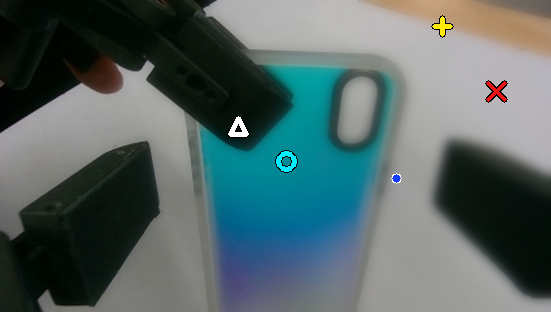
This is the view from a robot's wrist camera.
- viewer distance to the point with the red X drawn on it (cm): 26.5
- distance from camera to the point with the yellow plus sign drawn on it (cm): 33.2
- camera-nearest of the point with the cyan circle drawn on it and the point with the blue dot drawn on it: point with the cyan circle drawn on it
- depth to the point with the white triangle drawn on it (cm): 8.8
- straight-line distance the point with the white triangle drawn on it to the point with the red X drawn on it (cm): 28.9
